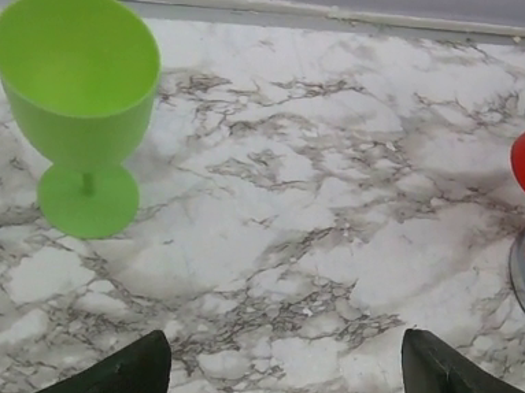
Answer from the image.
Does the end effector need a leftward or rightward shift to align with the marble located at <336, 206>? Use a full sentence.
Aligning the TCP with the marble located at <336, 206> requires a shift to the right.
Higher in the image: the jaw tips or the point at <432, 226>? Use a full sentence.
In the image, the point at <432, 226> appears higher than the jaw tips.
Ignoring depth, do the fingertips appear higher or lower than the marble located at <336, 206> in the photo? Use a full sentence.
In the photo, the fingertips appear lower than the marble located at <336, 206>.
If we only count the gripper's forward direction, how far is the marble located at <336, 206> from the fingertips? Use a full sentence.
Measured along the approach axis, the fingertips are short of the marble located at <336, 206> by 28.8 centimeters.
